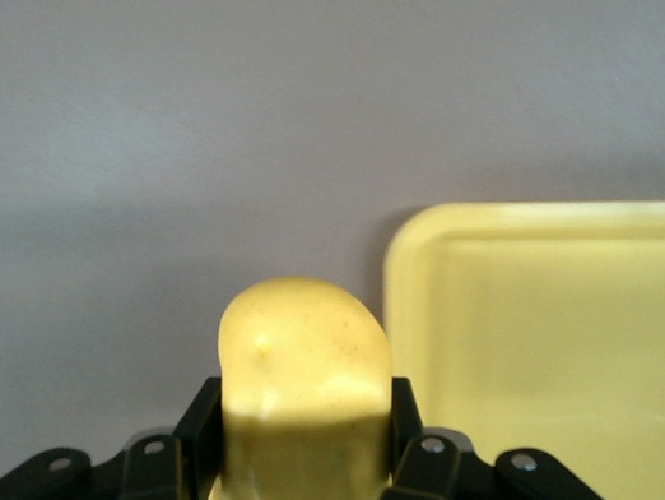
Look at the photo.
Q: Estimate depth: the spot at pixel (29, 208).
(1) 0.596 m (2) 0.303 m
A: 2
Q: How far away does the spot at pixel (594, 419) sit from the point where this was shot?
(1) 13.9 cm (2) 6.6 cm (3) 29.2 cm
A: 3
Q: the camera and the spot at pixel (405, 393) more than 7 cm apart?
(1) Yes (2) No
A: 1
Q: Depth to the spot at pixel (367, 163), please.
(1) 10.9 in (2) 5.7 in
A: 1
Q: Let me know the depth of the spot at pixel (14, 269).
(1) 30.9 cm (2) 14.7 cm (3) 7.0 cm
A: 1
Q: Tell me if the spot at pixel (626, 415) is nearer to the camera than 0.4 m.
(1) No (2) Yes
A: 2
